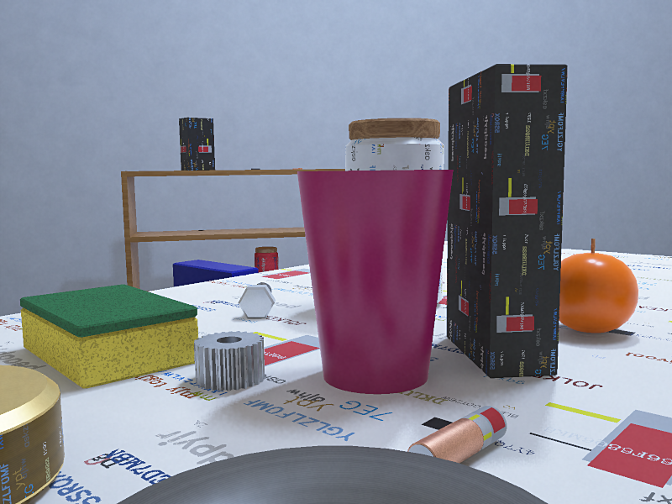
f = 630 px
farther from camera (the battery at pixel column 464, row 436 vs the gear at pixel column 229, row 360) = The gear.
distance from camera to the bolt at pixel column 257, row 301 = 48.6 cm.
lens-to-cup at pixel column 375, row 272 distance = 30.5 cm.
